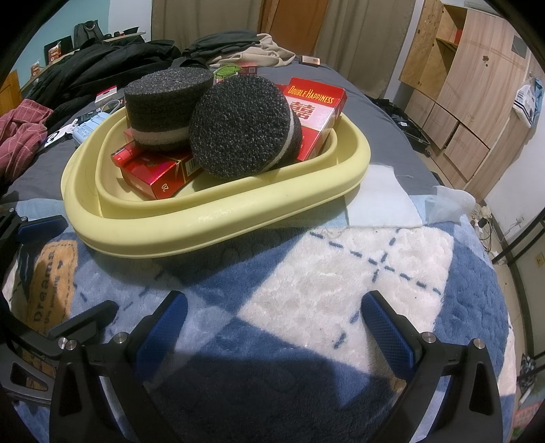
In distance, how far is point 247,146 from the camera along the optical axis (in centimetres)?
10.7

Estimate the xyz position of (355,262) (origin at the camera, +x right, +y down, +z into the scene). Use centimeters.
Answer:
(5.7, 2.0, 13.4)

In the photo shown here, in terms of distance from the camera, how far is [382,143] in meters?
0.249

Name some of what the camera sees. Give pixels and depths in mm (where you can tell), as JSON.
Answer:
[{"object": "yellow tray", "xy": [221, 218]}, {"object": "fluffy fleece blanket", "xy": [341, 290], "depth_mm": 123}]

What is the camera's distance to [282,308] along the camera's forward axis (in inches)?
4.50

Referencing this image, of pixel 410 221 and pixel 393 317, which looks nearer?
pixel 393 317

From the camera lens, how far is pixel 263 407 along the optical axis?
0.083 meters

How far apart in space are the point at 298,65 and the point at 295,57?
4.6 centimetres

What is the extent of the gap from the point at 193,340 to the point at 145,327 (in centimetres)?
3.6

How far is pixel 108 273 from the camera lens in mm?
114

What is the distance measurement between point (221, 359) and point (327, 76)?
690mm

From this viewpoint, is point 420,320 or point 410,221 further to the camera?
point 410,221

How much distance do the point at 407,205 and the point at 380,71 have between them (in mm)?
2188

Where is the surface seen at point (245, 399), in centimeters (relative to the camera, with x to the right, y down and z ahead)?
(-1.3, 8.6, 8.5)

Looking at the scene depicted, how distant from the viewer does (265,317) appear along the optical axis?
111 mm

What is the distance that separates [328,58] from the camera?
4.539 ft

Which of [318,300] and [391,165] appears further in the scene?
[391,165]

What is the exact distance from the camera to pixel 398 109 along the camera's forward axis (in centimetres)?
149.0
